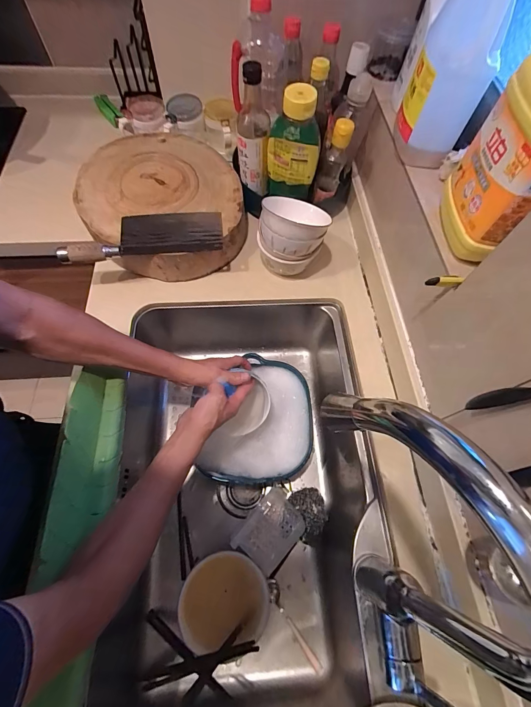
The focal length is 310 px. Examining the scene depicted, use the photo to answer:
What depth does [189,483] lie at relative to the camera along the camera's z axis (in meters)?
0.684

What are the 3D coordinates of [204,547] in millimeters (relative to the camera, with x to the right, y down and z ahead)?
(-119, 380, 614)

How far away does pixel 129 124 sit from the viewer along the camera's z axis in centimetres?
72.3

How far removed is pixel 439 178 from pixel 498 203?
0.614ft

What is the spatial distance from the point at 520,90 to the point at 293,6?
0.521 metres

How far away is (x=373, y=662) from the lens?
1.364ft

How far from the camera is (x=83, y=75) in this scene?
839mm

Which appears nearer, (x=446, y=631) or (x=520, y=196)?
(x=446, y=631)

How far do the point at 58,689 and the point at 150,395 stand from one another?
1.531 ft

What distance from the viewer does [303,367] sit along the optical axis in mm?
797

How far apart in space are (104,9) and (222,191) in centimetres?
54.8

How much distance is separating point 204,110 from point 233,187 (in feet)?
0.774

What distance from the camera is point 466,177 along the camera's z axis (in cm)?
40.7

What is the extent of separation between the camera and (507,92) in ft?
1.154

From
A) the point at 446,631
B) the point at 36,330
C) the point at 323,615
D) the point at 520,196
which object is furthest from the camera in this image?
the point at 323,615

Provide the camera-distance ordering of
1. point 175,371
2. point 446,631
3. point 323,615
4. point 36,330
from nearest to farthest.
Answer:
point 446,631 < point 36,330 < point 175,371 < point 323,615

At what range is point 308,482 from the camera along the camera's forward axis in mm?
678

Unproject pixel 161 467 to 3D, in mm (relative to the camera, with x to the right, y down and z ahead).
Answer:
(-144, 158, 437)

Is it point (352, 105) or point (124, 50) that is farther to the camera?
point (124, 50)

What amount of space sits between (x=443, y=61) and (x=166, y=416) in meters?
0.782

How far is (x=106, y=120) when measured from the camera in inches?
33.49

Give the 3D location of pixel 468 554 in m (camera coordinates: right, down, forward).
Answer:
(0.264, 0.262, 0.409)

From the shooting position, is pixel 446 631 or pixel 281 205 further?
pixel 281 205
